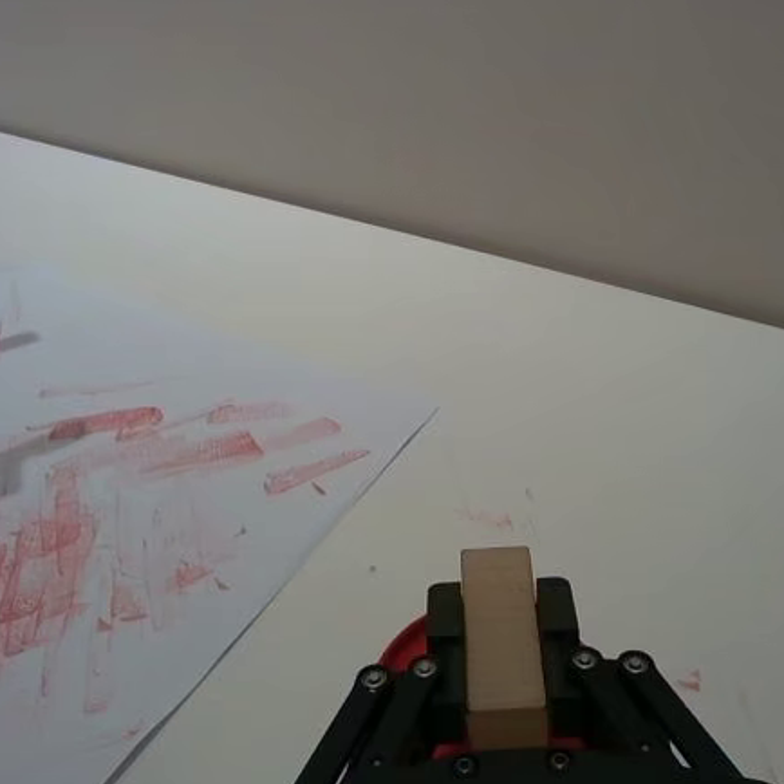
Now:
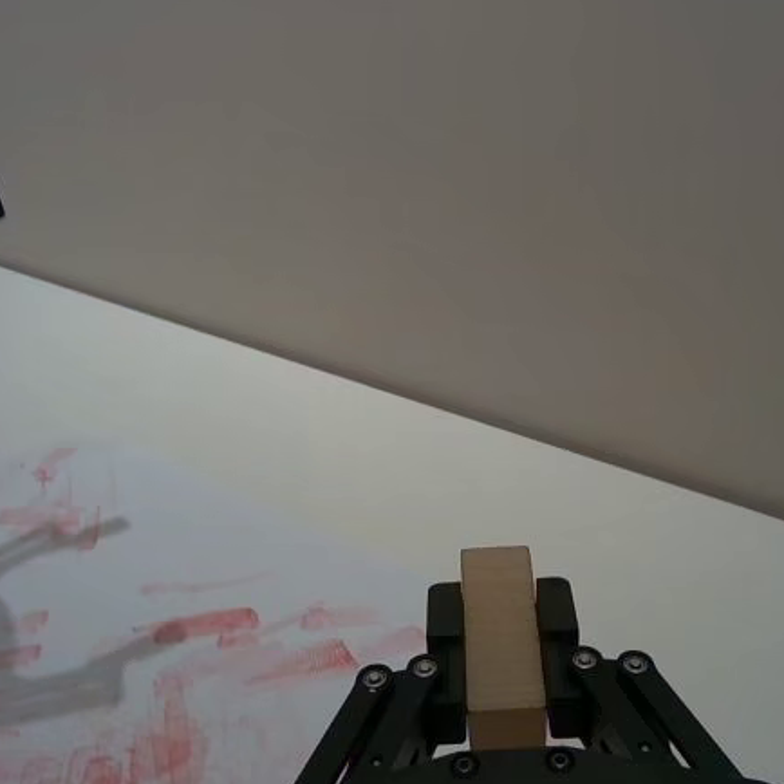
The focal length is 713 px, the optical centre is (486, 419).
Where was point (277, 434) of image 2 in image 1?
[198, 253]
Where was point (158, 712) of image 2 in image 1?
[48, 500]
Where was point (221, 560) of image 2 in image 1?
[127, 366]
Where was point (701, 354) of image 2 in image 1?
[646, 135]
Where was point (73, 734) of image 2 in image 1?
out of view
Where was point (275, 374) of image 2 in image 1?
[202, 200]
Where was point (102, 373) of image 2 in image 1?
[14, 204]
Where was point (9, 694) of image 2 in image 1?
out of view
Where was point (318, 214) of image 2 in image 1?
[228, 10]
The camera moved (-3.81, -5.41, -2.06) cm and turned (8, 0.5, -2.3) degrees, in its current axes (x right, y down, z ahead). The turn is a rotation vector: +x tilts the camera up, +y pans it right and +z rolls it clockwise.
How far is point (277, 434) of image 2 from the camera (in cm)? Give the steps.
Same point in image 1: (198, 253)
Lens distortion: small
Without the rotation = (198, 253) rotated by (-8, -0.5, 2.3) degrees = (202, 344)
Shift in y = 344 - 434 = -90 px
Pixels from centre = 344 - 419 = -75 px
Depth = (focal length × move down - pixels from centre × move ahead) / shift = (713 × (-5.41) - (-75) × (-2.06)) / (-90) = (-3857.33 - 154.5) / (-90) = -4011.83 / (-90) = 44.6 cm
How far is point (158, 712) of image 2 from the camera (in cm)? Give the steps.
Same point in image 1: (48, 500)
Lens distortion: small
Without the rotation = (48, 500) rotated by (-8, -0.5, 2.3) degrees = (23, 585)
Shift in x = 23 - 158 = -135 px
Pixels from centre = 23 - 486 = -463 px
Depth = (focal length × move right - pixels from centre × move ahead) / shift = (713 × (-3.81) - (-463) × (-2.06)) / (-135) = (-2716.53 - 953.78) / (-135) = -3670.31 / (-135) = 27.2 cm
